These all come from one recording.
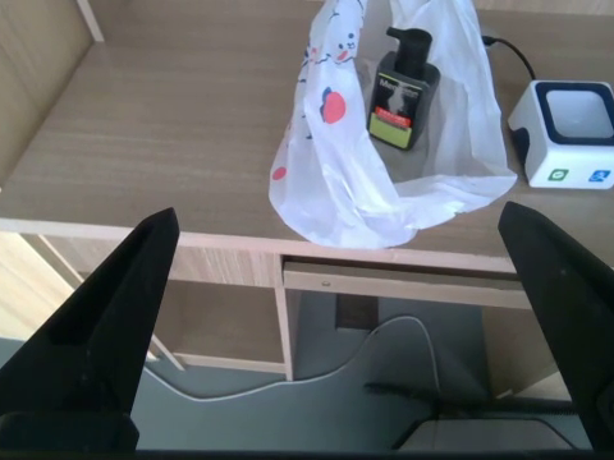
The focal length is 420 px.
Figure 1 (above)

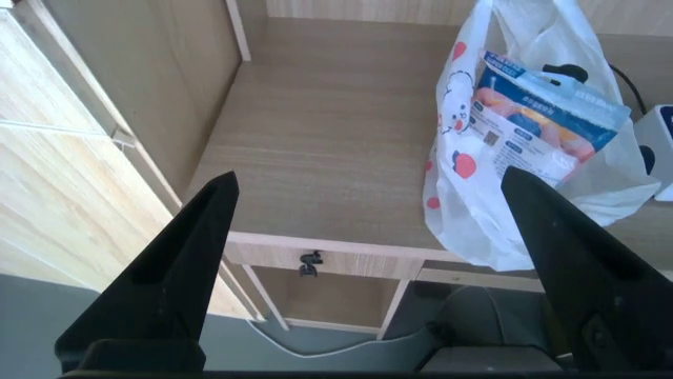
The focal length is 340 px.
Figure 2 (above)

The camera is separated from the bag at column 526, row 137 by 0.346 metres.
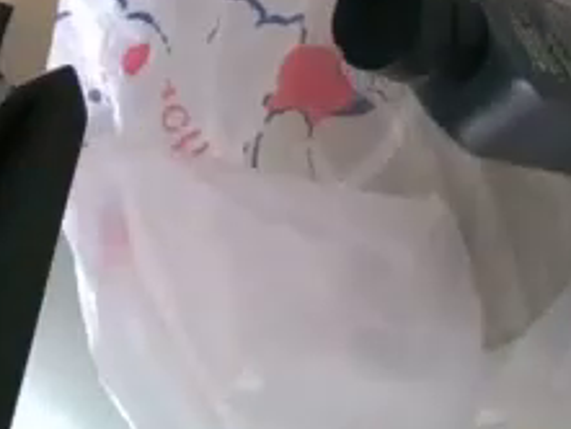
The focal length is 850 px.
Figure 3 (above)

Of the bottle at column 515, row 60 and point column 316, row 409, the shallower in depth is the bottle at column 515, row 60.
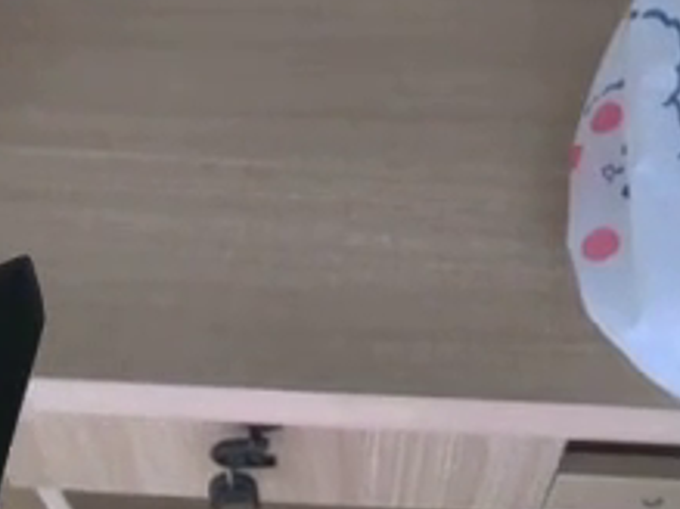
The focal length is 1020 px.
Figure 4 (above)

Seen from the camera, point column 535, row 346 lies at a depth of 0.446 metres.
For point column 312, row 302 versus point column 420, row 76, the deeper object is point column 420, row 76.
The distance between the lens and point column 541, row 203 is 0.499 metres.
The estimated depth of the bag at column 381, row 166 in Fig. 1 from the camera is 0.337 metres.
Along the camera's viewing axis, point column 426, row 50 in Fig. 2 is 0.626 metres out.
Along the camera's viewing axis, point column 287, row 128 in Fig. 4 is 0.527 metres out.
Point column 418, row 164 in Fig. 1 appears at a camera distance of 0.507 metres.
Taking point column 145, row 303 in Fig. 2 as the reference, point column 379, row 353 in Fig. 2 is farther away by 0.923 metres.
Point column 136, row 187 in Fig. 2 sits 0.445 metres from the camera.
